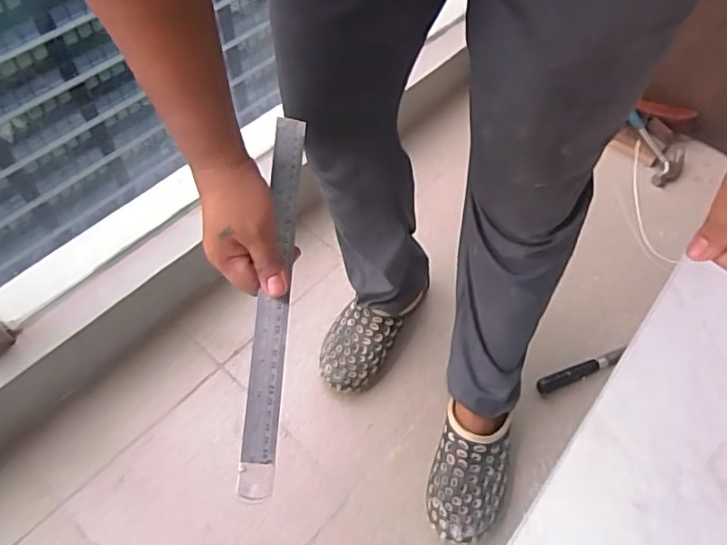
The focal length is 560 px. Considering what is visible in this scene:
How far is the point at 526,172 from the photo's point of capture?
1.745 ft

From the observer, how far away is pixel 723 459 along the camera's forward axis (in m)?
0.48

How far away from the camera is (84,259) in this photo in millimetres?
1037

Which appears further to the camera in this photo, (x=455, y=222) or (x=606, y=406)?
(x=455, y=222)

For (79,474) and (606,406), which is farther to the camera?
(79,474)

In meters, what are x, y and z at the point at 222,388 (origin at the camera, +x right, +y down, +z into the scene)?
(-0.236, 0.194, 0.928)

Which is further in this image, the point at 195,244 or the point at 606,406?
the point at 195,244

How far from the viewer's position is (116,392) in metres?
0.90

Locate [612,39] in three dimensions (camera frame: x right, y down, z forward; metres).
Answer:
(0.200, -0.188, 0.450)

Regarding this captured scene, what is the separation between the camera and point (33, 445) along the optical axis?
0.86 meters

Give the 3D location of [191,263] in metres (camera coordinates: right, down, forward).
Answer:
(-0.309, -0.015, 0.999)

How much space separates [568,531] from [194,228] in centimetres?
78.9

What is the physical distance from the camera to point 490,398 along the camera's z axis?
0.79 m

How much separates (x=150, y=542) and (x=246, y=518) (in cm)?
13.5

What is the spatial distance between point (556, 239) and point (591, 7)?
0.25 m

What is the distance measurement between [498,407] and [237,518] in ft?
1.36

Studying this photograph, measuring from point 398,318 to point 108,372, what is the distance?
0.49m

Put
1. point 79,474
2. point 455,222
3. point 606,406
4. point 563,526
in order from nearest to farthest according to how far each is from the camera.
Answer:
point 563,526
point 606,406
point 79,474
point 455,222

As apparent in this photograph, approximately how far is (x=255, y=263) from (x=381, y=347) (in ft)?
1.56

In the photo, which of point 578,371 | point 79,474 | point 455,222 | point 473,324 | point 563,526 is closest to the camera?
point 563,526

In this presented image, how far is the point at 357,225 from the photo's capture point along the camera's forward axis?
765mm

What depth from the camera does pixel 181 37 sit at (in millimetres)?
415

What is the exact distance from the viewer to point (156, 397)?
890 millimetres
